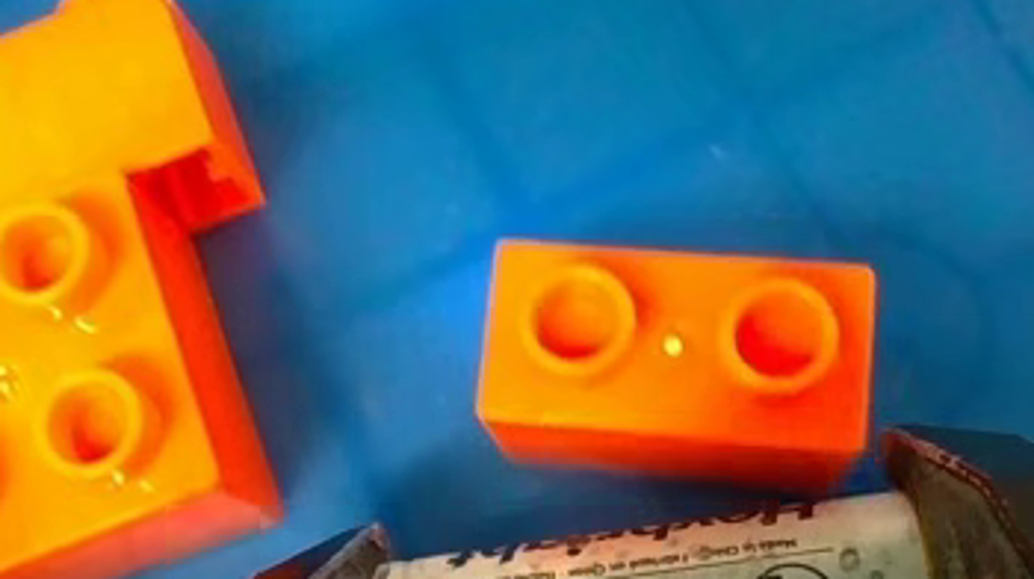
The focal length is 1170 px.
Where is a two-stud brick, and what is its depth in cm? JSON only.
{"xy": [678, 361], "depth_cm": 9.5}
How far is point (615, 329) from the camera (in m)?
0.095
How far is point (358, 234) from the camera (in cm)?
11.9
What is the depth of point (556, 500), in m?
0.111
